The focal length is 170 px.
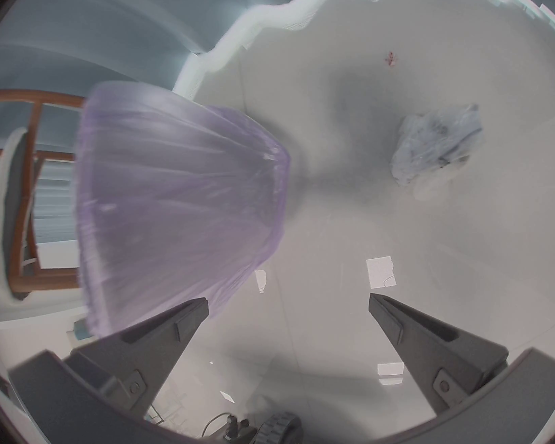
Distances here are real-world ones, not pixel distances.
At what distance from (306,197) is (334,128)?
0.113 meters

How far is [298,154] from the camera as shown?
0.259 metres

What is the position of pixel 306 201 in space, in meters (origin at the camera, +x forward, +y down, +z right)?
(0.256, -0.031, 0.044)

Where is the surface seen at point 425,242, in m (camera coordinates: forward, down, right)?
(0.179, 0.028, 0.189)

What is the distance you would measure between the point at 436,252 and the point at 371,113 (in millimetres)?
210

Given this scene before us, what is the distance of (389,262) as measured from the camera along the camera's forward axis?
20.2cm

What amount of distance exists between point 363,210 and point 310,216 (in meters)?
0.075

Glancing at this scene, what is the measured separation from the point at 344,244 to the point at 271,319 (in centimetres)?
19.0

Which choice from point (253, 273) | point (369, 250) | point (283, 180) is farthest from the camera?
point (253, 273)

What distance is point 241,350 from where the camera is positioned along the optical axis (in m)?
0.340

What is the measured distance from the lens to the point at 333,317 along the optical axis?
0.241 metres

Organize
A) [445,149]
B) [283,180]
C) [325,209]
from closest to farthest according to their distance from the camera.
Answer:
1. [445,149]
2. [325,209]
3. [283,180]

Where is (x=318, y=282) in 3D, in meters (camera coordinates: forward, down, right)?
(0.252, 0.091, 0.061)

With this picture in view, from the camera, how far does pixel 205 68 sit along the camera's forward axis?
0.373 meters

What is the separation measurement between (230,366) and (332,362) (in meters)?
0.281

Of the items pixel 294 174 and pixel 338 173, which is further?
pixel 294 174

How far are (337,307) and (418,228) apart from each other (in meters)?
0.161

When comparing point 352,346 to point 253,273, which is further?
point 253,273

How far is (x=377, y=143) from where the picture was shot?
0.660 feet

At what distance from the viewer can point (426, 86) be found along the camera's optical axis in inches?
6.12

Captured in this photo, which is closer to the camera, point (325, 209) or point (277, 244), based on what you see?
point (325, 209)

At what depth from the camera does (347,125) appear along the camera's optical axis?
0.219 metres

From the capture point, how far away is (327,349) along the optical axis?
0.807ft
